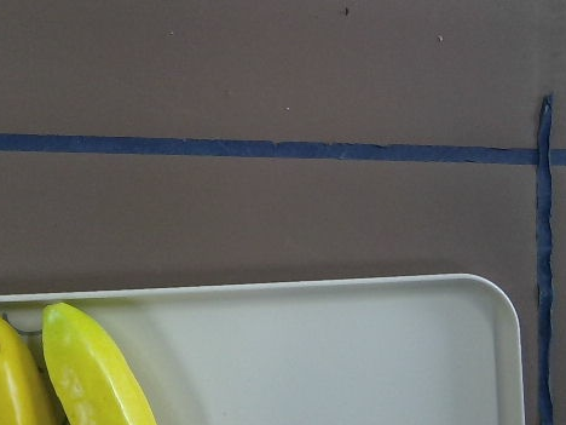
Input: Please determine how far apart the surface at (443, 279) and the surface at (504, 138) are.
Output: 0.096m
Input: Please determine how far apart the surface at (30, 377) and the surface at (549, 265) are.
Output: 0.306m
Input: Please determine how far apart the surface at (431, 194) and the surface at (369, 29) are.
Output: 0.108m
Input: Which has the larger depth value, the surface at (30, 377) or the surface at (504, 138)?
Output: the surface at (504, 138)
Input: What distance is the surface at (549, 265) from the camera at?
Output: 0.349m
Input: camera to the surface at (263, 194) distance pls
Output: 0.336m
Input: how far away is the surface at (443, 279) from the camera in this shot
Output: 0.334m
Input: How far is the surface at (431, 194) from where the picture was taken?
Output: 0.343m
